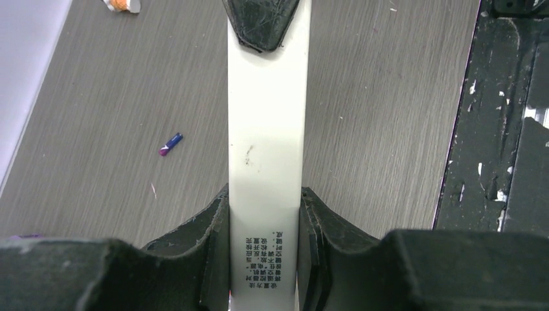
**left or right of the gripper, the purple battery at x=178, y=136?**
It's left for the purple battery at x=178, y=136.

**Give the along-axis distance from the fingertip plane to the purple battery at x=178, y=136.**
It's 8.3 inches.

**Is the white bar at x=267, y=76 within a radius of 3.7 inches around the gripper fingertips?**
Yes.

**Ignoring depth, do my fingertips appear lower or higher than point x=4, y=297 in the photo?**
In the photo, the fingertips appear higher than point x=4, y=297.

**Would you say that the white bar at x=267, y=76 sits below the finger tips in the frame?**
No.

